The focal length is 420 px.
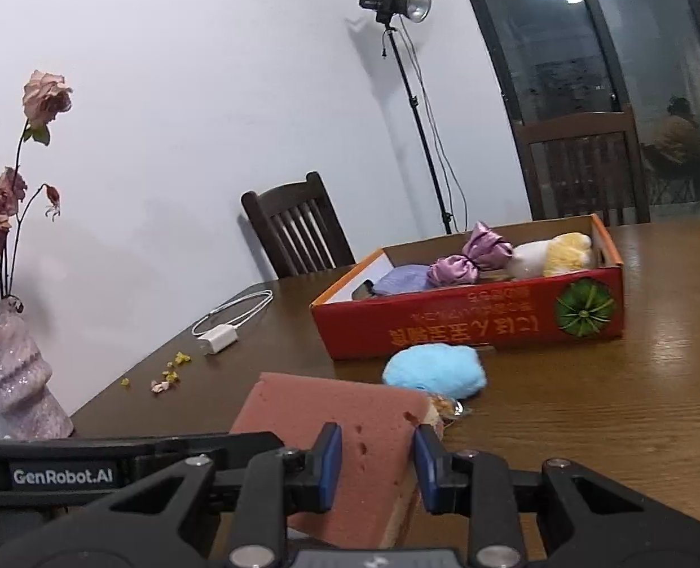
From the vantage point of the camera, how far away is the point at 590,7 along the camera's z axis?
1439 millimetres

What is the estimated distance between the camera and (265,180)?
121.1 centimetres

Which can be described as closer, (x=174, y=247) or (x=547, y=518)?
(x=547, y=518)

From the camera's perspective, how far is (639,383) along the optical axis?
0.262 metres

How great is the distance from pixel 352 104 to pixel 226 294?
1164 millimetres

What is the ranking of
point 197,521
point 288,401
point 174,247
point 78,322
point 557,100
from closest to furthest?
point 197,521, point 288,401, point 78,322, point 174,247, point 557,100

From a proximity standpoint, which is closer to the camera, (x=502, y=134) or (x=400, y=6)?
(x=400, y=6)

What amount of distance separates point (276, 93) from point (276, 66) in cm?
12.2

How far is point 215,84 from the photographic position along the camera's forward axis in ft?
3.465

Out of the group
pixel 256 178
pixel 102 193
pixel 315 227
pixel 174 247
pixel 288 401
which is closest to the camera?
pixel 288 401

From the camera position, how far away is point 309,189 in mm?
1363

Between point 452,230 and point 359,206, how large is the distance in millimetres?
585

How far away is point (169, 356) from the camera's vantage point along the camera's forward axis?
0.730m

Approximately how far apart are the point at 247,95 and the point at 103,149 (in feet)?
1.813

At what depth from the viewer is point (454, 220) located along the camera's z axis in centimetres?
203.6

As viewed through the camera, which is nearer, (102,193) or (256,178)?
(102,193)

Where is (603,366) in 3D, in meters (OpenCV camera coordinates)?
(0.212, 0.064, 0.300)

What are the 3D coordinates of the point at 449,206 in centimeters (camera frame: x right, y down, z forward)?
(49.0, -39.3, 202.9)

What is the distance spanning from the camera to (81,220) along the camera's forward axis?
27.41 inches

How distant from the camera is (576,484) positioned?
7.4 centimetres

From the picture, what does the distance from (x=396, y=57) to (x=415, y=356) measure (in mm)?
1750

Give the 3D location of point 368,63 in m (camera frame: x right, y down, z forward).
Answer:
(0.074, -1.134, 1.932)

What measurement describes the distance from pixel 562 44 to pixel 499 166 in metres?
0.748
